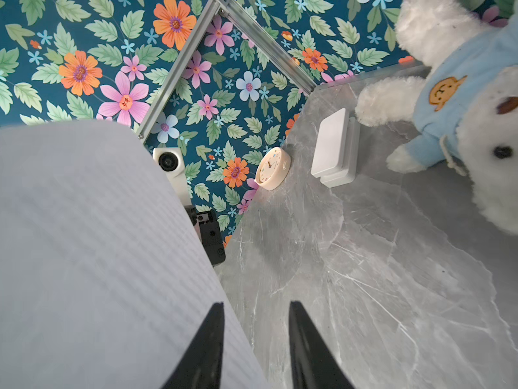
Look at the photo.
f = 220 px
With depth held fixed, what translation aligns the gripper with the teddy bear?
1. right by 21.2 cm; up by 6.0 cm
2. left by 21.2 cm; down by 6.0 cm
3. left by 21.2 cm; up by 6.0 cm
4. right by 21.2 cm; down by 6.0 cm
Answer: 1. right by 21.2 cm; up by 6.0 cm
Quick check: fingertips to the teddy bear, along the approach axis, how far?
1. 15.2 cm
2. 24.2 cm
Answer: 1. 15.2 cm
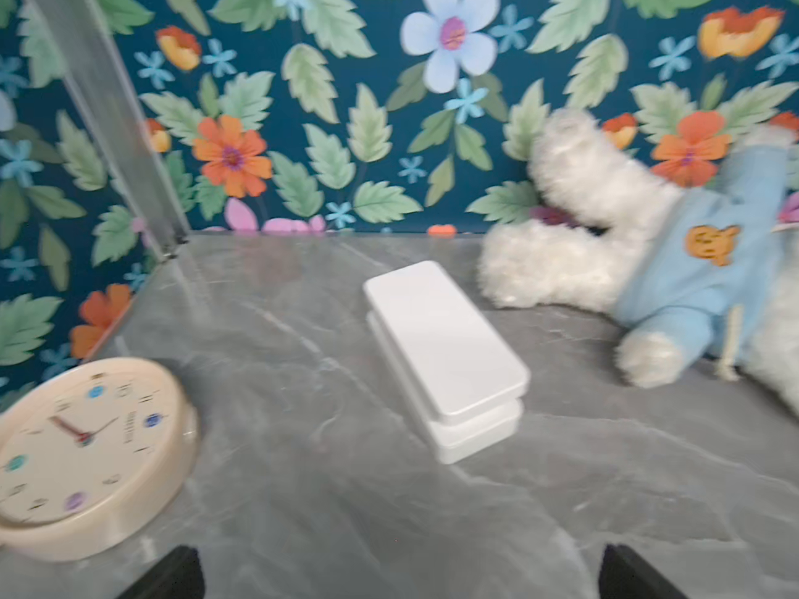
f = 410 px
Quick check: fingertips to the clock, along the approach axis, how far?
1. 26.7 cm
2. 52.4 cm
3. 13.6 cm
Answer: 3. 13.6 cm
